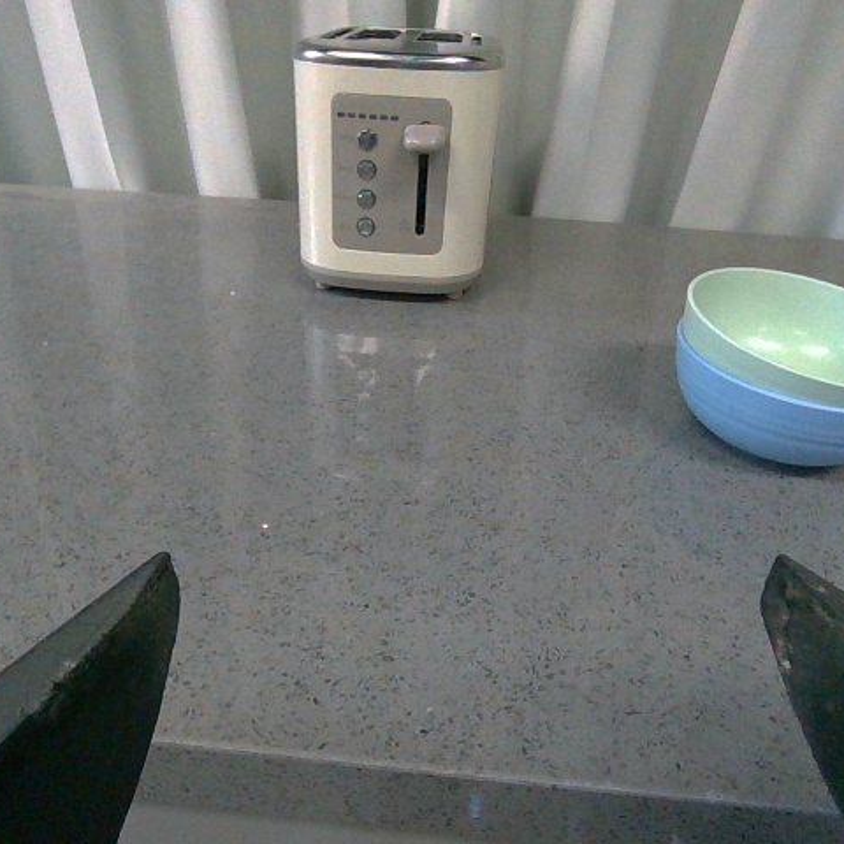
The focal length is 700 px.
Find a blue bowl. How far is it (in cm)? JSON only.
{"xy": [783, 429], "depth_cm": 36.0}
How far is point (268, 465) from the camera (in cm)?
37.7
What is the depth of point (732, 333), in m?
0.445
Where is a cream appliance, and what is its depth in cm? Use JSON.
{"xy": [396, 104], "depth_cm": 48.1}
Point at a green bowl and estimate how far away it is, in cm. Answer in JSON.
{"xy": [804, 338], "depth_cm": 43.8}
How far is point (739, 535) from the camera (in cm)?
33.7
